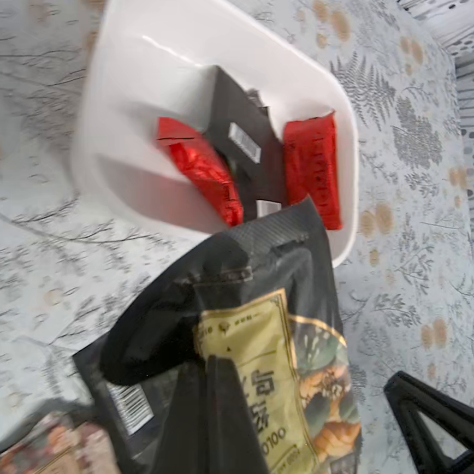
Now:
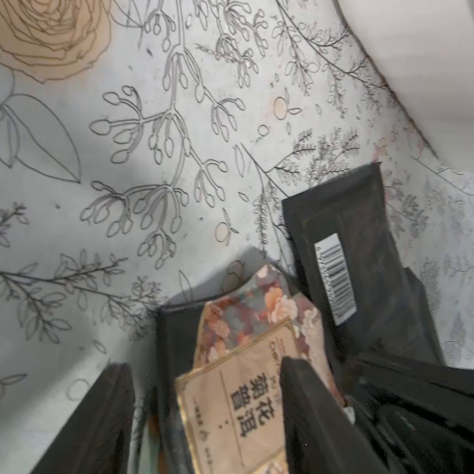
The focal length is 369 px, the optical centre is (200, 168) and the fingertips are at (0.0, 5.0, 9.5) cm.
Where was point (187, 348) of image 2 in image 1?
out of view
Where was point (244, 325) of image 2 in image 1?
[30, 462]
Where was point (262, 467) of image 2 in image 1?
out of view
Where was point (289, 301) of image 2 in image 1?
[71, 433]
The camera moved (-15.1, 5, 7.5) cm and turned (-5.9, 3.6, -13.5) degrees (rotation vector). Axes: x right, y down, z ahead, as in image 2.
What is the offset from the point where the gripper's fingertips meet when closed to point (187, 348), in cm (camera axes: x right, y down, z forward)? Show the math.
Same point in image 1: out of view, so can't triangulate
Depth ≈ 11.8 cm
Right of the camera ≈ -0.4 cm
Down from the camera ≈ 5.4 cm
From the fingertips = (right, down, depth) - fingertips = (-0.4, 5.4, 11.8) - (0.0, 5.0, 9.5) = (-0.4, 0.4, 2.3) cm
Would the fingertips close on that exact spot? no
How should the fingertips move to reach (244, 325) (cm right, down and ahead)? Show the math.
Same point in image 1: (30, 462)
Lens distortion: small
With the camera's turn undone = (30, 462) rotated by (5.9, -3.6, 13.5) degrees = (-45, 366)
Disparity in x = -45 - 244 = -289 px
Pixels from centre = -45 - 200 = -245 px
Depth = (focal length * move right - pixels from centre * move ahead) / disparity = (369 * (-15.1) - (-245) * 7.5) / (-289) = (-5571.9 - (-1837.5)) / (-289) = -3734.4 / (-289) = 12.9 cm
Right of the camera ≈ 1.6 cm
Down from the camera ≈ 5.1 cm
From the fingertips = (right, down, depth) - fingertips = (1.6, 5.1, 12.9) - (0.0, 5.0, 9.5) = (1.6, 0.1, 3.4) cm
Would the fingertips close on that exact spot? no
